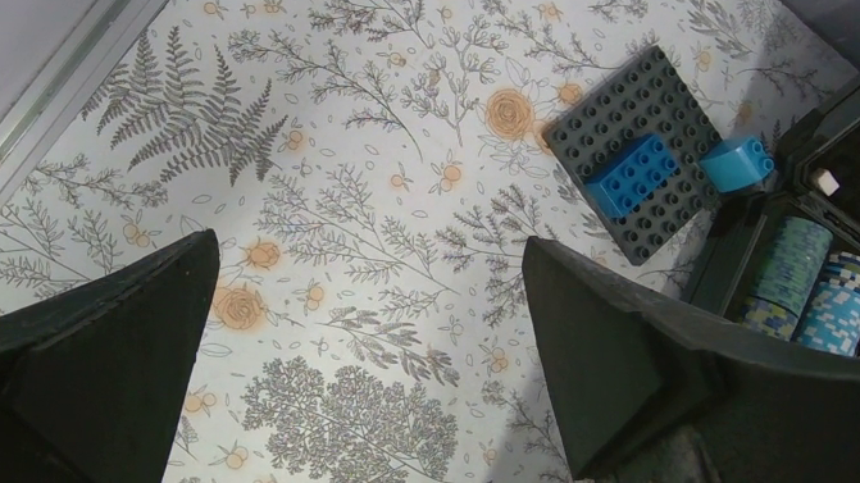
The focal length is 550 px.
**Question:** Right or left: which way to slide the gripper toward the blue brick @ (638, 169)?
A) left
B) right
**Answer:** B) right

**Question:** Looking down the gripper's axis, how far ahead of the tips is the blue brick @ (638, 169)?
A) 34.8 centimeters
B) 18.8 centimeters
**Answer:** B) 18.8 centimeters

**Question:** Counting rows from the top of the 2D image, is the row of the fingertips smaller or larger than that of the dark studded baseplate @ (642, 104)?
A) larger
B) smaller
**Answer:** A) larger

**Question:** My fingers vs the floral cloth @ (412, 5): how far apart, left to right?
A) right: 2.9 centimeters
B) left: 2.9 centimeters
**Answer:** A) right: 2.9 centimeters

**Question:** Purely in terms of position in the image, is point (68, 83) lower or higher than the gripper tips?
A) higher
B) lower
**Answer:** A) higher

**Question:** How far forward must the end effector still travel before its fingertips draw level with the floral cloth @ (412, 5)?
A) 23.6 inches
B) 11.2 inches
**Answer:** B) 11.2 inches

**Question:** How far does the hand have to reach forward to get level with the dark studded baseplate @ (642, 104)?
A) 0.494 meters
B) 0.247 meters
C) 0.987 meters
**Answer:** B) 0.247 meters

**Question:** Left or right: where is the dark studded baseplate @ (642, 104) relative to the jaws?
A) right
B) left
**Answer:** A) right

